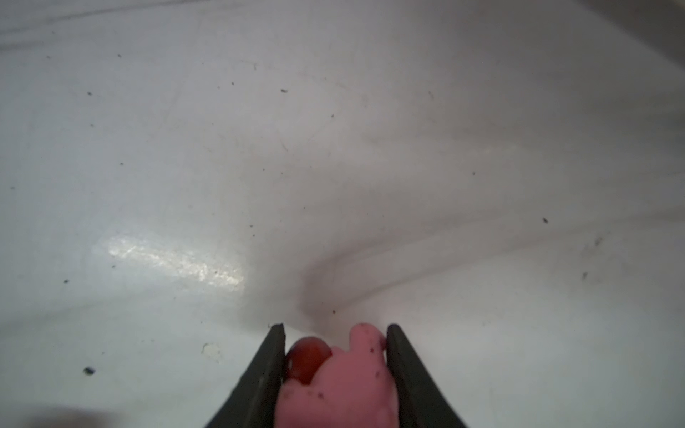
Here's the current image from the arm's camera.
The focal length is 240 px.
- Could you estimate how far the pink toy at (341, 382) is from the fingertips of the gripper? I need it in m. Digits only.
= 0.020
